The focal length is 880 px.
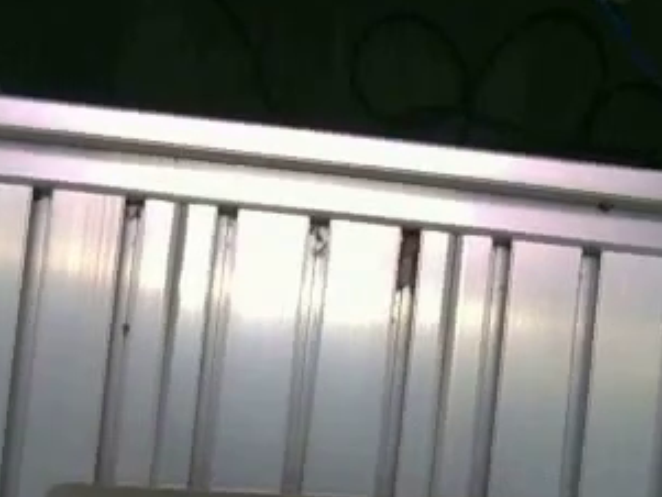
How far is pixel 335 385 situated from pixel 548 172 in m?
0.132

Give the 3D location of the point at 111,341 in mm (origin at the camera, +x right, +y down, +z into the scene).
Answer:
(-94, 40, 371)

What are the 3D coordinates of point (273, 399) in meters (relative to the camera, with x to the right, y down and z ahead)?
(-0.024, 0.065, 0.369)

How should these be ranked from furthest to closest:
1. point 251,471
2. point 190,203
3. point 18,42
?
point 18,42, point 190,203, point 251,471

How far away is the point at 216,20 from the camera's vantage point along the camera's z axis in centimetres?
127.5

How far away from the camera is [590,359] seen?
38.1cm

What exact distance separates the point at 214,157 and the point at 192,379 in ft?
0.320

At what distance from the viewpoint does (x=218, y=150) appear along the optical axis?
384 millimetres

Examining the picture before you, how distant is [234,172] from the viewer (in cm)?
39.0

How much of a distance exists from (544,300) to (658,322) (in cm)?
5.2

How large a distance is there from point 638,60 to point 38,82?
852 mm

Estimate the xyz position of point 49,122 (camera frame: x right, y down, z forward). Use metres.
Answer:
(-0.121, -0.054, 0.382)

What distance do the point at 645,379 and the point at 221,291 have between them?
0.190 metres

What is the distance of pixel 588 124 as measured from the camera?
50.58 inches

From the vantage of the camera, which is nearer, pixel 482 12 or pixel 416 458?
pixel 416 458

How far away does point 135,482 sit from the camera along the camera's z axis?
14.13 inches

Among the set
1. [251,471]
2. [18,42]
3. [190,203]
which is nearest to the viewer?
[251,471]

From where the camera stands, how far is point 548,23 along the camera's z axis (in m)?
1.303

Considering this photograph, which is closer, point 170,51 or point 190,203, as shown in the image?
point 190,203

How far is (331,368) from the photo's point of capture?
37.2cm

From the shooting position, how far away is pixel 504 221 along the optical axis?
388mm

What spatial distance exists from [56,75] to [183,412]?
99.0 cm

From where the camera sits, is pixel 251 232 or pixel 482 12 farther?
pixel 482 12
